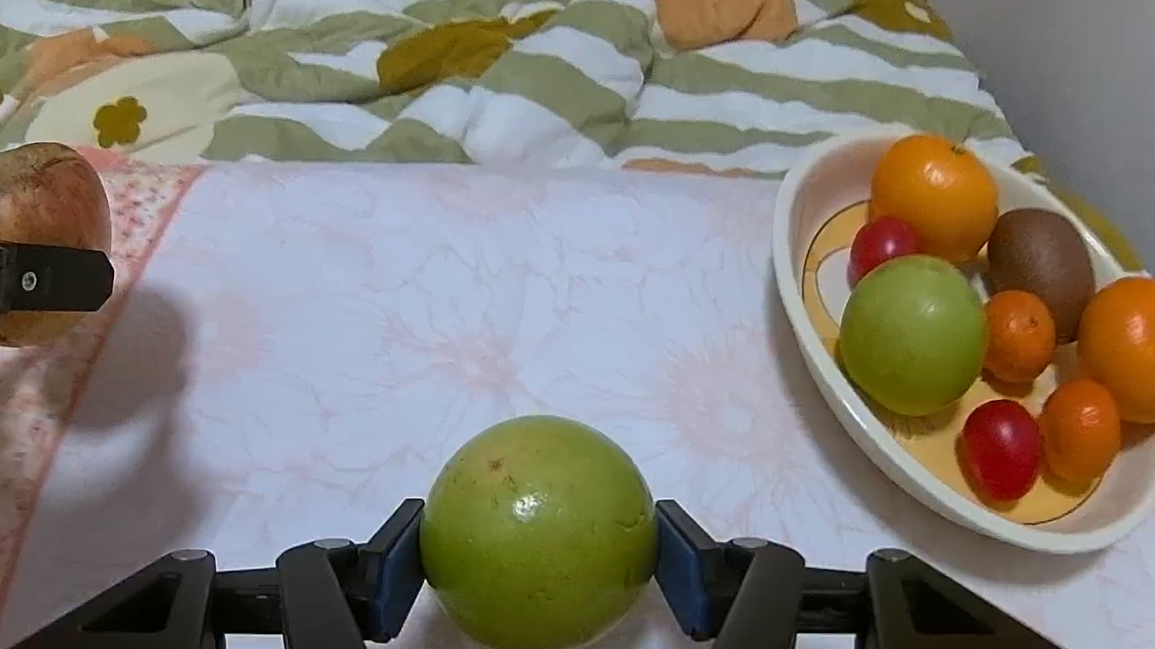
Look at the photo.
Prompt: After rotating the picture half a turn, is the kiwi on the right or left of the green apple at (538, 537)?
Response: Left.

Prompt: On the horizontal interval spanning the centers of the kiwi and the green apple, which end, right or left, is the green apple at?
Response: Left.

